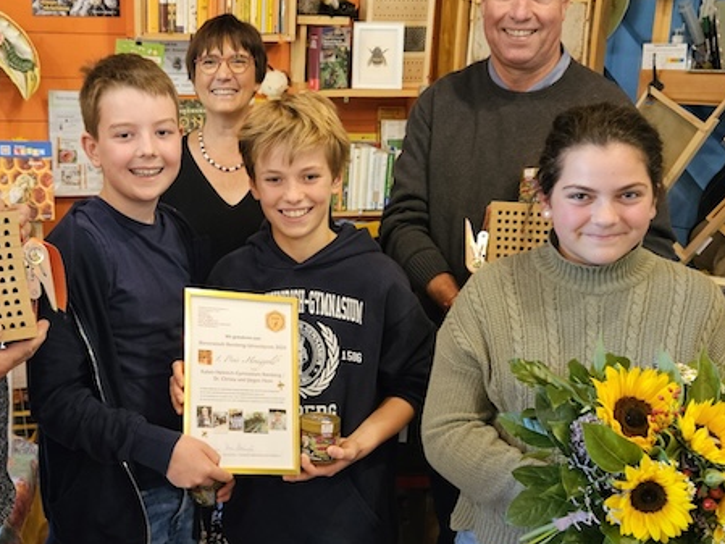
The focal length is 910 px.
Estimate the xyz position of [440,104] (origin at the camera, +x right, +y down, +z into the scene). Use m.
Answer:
(0.17, -0.38, 2.18)

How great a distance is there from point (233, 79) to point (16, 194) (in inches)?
38.4

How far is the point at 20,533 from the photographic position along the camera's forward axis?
7.59ft

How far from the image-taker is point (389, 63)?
374 centimetres

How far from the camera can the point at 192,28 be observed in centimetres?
353

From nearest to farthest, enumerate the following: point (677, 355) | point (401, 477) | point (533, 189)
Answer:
point (677, 355) → point (533, 189) → point (401, 477)

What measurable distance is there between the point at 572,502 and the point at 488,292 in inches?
15.8

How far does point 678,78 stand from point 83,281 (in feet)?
7.49

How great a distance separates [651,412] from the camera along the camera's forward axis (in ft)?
4.08

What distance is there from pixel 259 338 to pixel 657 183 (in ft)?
2.26

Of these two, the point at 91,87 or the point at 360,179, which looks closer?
the point at 91,87

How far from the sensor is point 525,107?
6.82ft

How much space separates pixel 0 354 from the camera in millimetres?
1328

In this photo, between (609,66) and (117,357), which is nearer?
(117,357)

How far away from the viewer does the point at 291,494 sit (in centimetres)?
165

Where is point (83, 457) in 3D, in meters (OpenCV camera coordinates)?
(-0.50, 0.33, 1.58)

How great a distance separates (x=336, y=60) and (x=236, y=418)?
2.47 m

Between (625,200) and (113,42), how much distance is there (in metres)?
2.75

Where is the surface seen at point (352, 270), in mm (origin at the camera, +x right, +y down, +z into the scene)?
(-20, -1, 1666)

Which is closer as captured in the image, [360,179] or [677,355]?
[677,355]

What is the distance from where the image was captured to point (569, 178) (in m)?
1.45

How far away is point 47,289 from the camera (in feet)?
4.81

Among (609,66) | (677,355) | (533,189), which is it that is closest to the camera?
(677,355)
